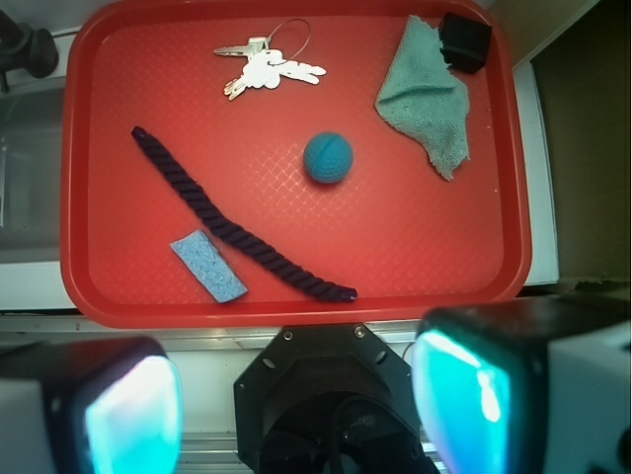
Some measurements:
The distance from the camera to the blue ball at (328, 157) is 10 in.
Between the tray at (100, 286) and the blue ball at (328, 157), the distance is 9 in.
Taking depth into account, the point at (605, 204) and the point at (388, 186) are 7 in apart.
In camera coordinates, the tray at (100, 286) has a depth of 11 in.
